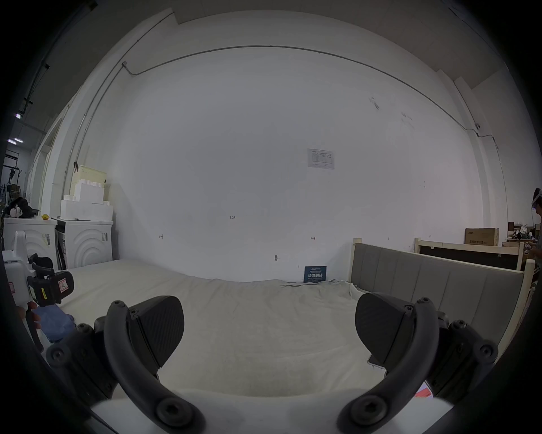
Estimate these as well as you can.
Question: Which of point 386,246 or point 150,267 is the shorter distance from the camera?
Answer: Point 150,267 is closer to the camera.

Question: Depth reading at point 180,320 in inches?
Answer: Depth: 2.9 inches.

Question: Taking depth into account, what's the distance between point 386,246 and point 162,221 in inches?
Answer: My estimate is 76.9 inches.

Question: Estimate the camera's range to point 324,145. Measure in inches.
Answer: About 47.6 inches.

